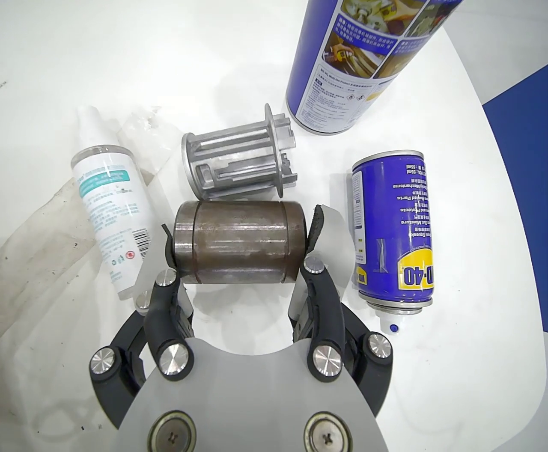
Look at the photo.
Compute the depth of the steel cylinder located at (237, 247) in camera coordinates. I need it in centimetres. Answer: 10.4 cm
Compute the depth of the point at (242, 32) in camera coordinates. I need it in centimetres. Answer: 17.3 cm
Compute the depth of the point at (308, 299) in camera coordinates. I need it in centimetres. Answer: 8.1 cm
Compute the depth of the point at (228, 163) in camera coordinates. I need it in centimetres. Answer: 11.6 cm
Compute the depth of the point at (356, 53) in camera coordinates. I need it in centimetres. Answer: 9.1 cm
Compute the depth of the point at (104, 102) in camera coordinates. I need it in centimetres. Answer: 16.4 cm
